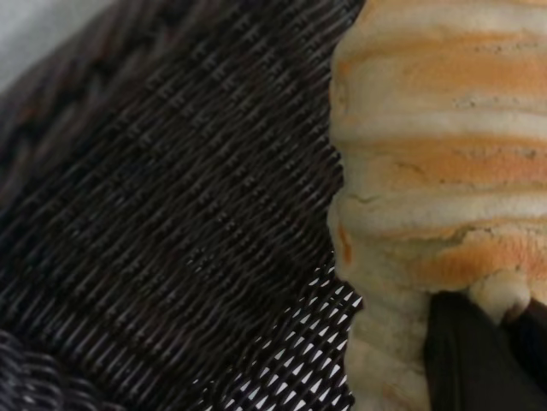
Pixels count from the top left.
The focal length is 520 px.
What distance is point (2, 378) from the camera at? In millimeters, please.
238

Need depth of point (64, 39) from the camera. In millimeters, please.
223

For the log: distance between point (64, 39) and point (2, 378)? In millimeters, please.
153

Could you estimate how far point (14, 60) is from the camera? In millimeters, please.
215

